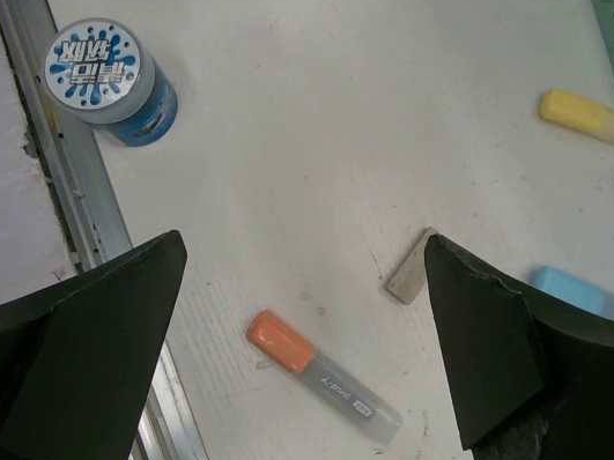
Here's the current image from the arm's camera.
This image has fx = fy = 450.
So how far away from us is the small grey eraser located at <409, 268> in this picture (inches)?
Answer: 12.3 inches
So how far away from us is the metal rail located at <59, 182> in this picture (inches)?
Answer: 13.1 inches
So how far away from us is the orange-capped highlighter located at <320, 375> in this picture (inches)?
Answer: 11.6 inches
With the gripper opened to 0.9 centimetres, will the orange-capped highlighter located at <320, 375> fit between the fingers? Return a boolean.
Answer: False
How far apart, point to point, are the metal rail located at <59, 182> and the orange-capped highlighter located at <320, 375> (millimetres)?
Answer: 236 millimetres
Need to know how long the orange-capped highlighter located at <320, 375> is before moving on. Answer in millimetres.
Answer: 118 millimetres
